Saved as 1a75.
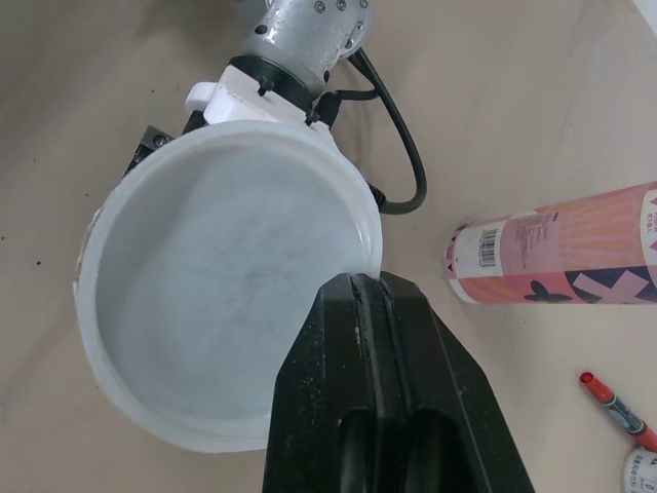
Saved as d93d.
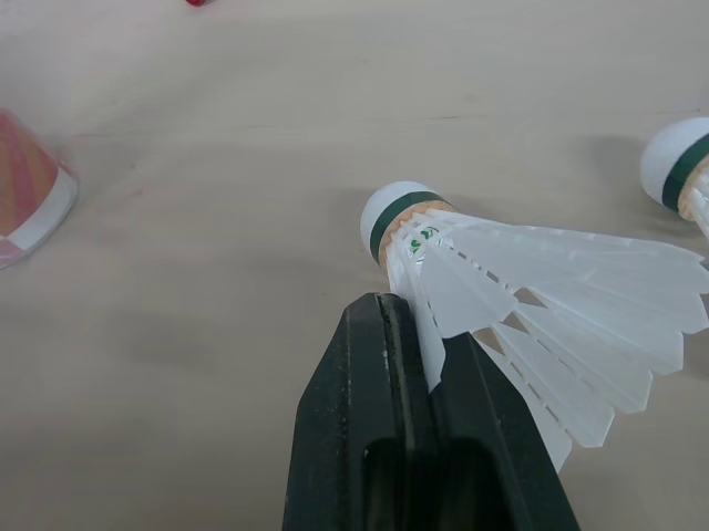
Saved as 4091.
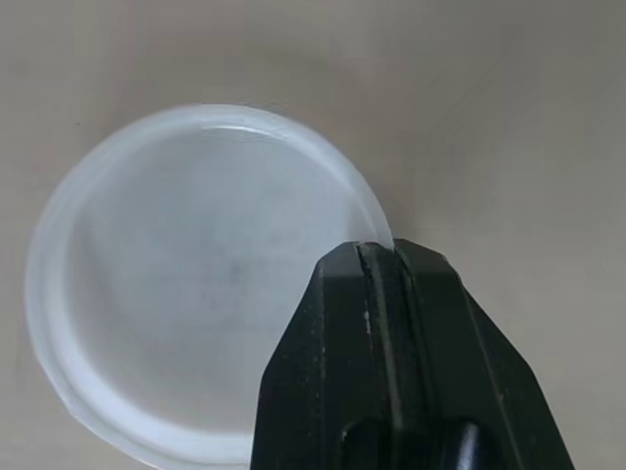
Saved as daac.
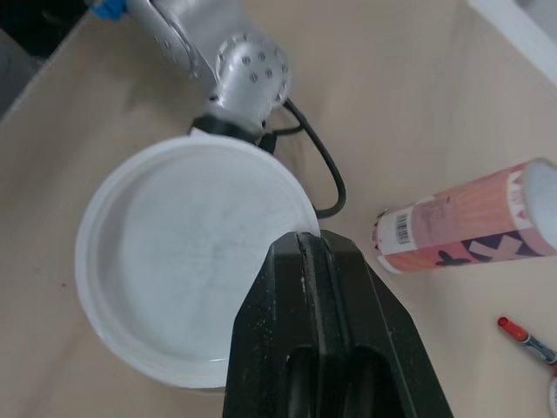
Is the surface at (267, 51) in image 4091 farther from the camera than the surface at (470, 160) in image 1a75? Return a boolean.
false

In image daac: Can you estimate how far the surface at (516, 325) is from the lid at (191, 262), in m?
0.422m

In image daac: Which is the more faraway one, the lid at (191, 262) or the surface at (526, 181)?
the surface at (526, 181)

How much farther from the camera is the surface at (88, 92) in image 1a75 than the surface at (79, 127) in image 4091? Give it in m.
0.109m

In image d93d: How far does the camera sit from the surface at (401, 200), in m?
0.118m

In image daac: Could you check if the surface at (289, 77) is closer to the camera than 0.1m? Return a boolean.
false

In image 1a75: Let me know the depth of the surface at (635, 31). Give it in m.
0.476m

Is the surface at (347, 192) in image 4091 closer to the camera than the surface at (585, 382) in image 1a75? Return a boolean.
true

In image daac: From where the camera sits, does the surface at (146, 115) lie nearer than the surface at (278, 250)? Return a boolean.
false

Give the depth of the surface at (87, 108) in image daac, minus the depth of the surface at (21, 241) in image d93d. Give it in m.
0.074m

